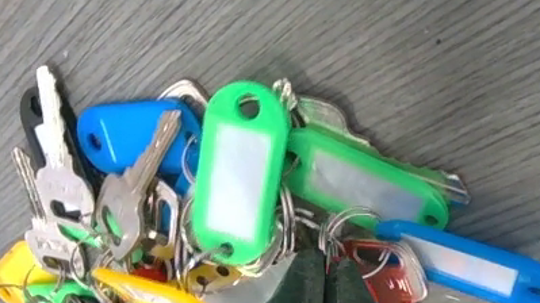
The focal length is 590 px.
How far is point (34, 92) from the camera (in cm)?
18.3
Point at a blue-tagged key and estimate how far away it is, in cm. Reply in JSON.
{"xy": [483, 271], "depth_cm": 13.7}
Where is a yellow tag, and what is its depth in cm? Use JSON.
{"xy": [14, 273], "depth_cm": 23.2}
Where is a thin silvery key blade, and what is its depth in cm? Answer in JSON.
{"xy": [61, 187], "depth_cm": 18.8}
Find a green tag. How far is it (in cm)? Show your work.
Pixel: (244, 119)
Edges: (199, 166), (280, 179)
Size in the image = √((280 − 199)² + (179 − 166)²) = 82 px
Real size ≈ 2.1 cm
Distance from the camera = focal length × real size / size in the image = 590 × 2.1 / 82 = 15.1 cm
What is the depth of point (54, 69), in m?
0.178
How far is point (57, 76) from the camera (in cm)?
17.9
